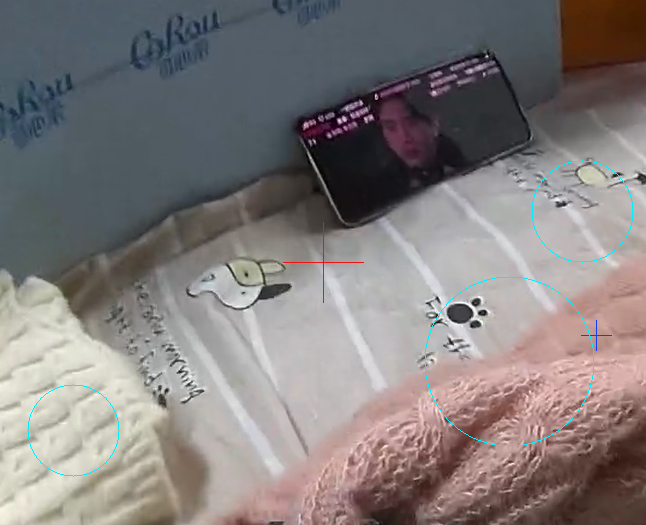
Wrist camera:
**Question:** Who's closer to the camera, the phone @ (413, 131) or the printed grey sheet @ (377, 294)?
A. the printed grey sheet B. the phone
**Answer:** A. the printed grey sheet

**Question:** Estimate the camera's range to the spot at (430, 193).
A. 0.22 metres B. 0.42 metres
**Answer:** B. 0.42 metres

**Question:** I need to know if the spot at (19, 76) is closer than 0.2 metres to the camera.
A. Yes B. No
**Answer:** B. No

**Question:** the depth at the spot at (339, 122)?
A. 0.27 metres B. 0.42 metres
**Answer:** B. 0.42 metres

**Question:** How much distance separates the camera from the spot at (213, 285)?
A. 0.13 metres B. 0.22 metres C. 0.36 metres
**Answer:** C. 0.36 metres

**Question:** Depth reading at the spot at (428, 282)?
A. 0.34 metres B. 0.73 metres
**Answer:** A. 0.34 metres

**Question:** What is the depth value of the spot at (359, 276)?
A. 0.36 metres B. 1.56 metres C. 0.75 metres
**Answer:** A. 0.36 metres

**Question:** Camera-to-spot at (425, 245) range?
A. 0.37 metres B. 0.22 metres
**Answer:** A. 0.37 metres

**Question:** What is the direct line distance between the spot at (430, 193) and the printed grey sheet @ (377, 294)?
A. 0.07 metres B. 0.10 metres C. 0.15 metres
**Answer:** B. 0.10 metres

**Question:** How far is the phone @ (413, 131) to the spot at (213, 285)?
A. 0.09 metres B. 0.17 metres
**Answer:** B. 0.17 metres

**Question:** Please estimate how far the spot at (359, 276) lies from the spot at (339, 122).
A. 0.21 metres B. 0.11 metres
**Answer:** B. 0.11 metres

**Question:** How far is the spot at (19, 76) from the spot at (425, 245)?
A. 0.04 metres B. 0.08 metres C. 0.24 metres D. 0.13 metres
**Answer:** C. 0.24 metres

